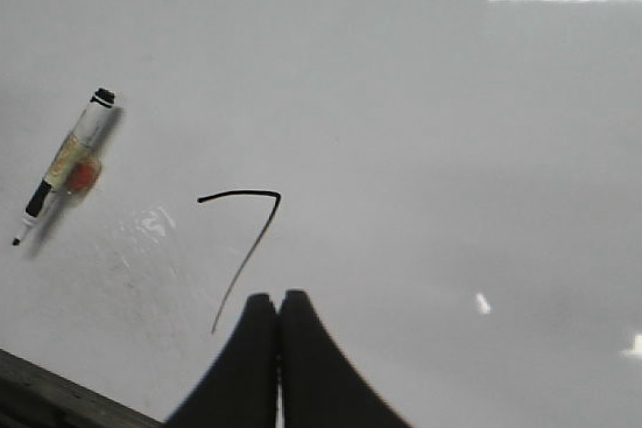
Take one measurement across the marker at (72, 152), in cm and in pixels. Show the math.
True size ≈ 13.9 cm
Edges: (14, 245), (111, 92)
Size in the image = √((111 − 14)² + (245 − 92)²) = 181 px
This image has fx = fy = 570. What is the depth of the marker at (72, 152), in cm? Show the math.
Depth = focal length × true size ÷ size in the image = 570 × 13.9 ÷ 181 = 43.8 cm
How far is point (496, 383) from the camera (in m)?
0.297
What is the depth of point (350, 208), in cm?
34.8
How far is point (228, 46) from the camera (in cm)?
40.5
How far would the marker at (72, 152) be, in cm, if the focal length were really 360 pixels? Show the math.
Depth = focal length × true size ÷ size in the image = 360 × 13.9 ÷ 181 = 27.6 cm
